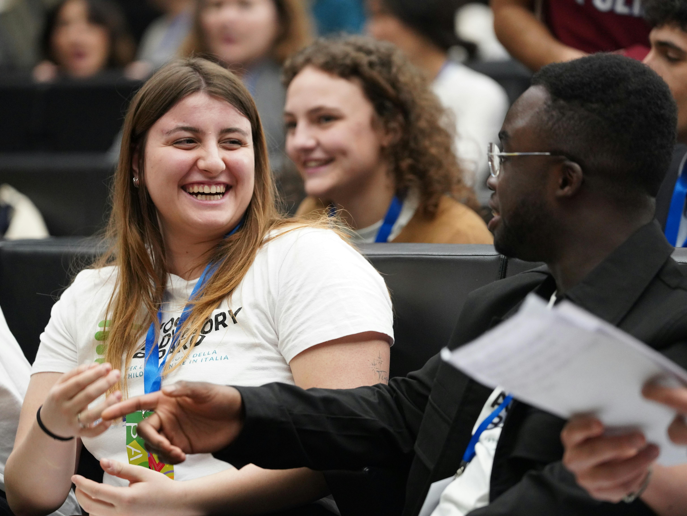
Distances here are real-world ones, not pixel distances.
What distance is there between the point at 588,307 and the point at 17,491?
1371 millimetres

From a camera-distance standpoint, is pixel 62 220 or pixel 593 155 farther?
pixel 62 220

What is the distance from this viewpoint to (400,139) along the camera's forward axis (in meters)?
5.47

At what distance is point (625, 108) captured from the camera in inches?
99.1

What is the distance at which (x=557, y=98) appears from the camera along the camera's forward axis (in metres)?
2.61

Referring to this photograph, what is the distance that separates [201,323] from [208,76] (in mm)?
613

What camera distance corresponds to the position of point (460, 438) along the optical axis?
273 centimetres

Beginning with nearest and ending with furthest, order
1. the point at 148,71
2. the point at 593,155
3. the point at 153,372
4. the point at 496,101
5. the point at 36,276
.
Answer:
the point at 593,155 → the point at 153,372 → the point at 36,276 → the point at 496,101 → the point at 148,71

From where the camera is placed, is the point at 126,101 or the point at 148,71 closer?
the point at 126,101

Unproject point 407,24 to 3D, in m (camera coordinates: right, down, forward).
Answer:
(0.28, -1.02, 7.96)

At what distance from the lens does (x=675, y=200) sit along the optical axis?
435cm

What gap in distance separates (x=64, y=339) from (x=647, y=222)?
5.06 feet

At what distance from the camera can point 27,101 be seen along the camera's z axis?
10874 mm

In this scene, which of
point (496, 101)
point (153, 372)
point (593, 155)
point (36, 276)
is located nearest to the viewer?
point (593, 155)

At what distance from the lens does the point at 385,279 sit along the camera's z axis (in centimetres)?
408

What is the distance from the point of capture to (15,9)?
46.7 ft

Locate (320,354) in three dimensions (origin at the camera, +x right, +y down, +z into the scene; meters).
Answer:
(-0.04, 0.17, 3.22)

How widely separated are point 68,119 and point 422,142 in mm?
5660

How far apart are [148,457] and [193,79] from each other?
32.3 inches

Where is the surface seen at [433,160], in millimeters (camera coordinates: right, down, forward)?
(266, -288, 5366)

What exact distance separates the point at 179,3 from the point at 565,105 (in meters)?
10.3

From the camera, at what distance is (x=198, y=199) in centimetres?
376
